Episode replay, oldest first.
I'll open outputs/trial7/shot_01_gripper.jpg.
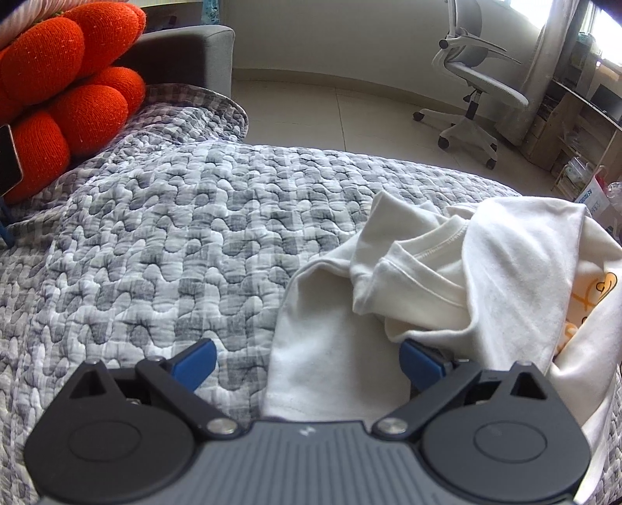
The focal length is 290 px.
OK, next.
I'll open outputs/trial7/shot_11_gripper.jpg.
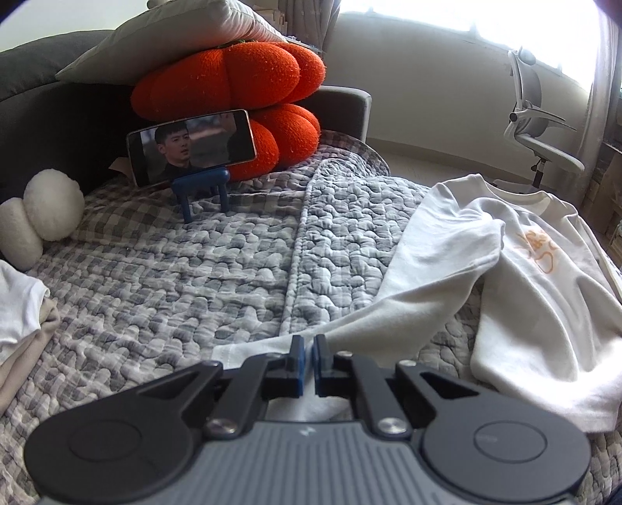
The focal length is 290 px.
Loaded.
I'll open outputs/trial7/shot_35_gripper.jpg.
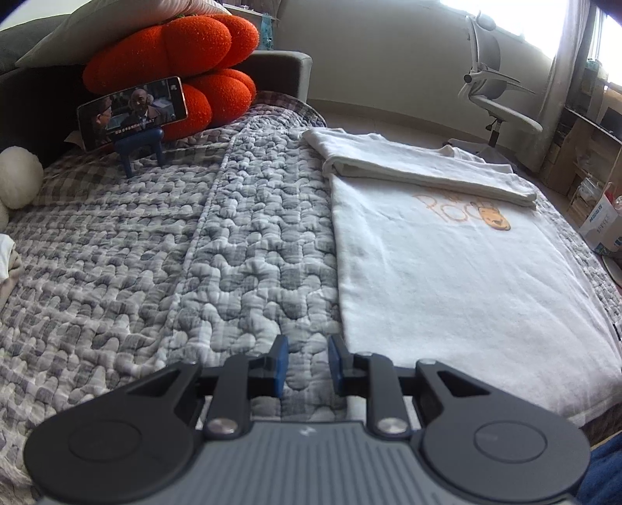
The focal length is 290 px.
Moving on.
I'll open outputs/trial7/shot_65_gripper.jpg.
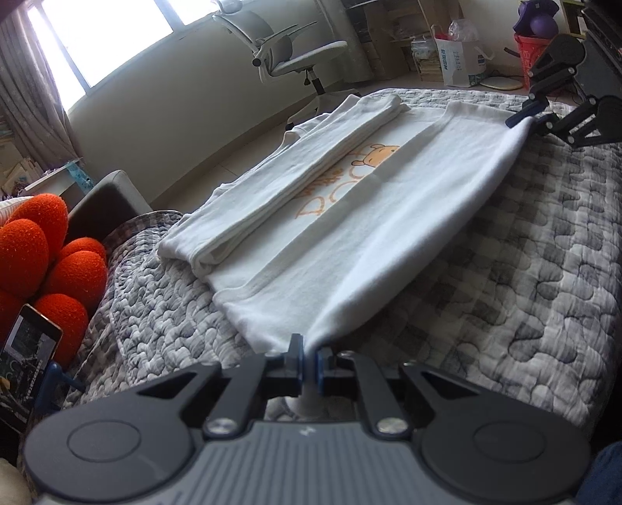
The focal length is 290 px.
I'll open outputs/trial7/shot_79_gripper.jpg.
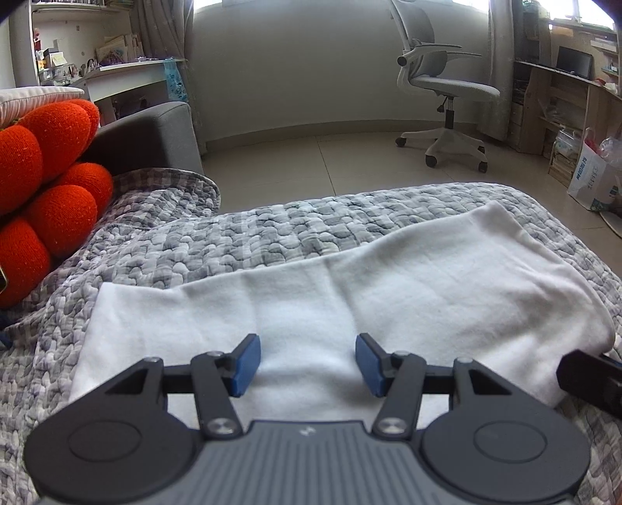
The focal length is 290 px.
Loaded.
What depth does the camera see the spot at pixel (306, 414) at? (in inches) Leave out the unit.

5.2

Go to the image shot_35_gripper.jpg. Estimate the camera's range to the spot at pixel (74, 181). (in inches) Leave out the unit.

12.8

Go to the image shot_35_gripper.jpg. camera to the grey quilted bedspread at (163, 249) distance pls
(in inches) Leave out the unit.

10.1

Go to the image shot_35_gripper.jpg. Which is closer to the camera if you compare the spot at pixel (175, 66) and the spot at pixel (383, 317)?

spot at pixel (383, 317)

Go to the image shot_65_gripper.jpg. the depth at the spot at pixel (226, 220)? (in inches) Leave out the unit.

12.2

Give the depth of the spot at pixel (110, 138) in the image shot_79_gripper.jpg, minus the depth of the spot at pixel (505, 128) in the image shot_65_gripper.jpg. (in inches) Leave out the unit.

7.9

